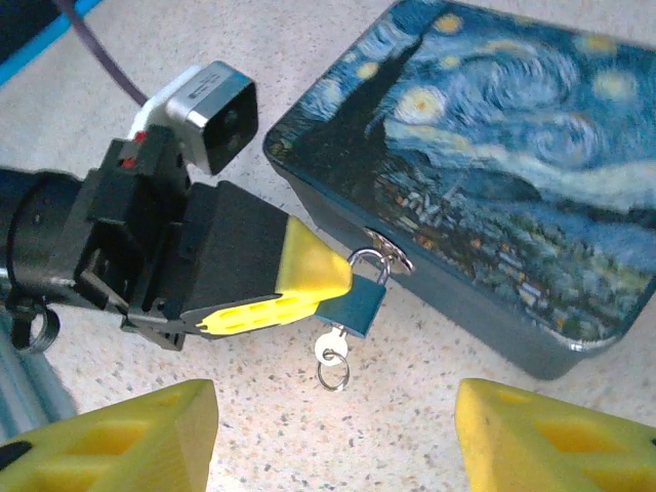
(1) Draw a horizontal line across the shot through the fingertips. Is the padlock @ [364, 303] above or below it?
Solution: In the shot, the padlock @ [364, 303] is above the fingertips.
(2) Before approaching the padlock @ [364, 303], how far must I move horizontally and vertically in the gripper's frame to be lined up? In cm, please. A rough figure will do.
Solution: Move the gripper 1 centimeter to the right and 3 centimeters down.
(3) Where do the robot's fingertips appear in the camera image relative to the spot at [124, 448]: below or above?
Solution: The robot's fingertips appear above the spot at [124, 448] in the camera image.
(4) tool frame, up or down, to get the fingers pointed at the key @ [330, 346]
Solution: In the tool frame, the vertical direction toward the key @ [330, 346] is down.
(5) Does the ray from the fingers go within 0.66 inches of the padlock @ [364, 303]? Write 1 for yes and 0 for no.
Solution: 0
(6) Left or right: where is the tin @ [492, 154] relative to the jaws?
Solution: Going by the photo, right.
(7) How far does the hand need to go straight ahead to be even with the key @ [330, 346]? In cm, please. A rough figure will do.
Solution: 7 centimeters ahead.
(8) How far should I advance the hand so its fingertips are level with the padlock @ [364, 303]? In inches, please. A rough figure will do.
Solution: 3 inches along the approach axis.
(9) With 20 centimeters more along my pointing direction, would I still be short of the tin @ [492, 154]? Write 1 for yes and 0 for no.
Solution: 0
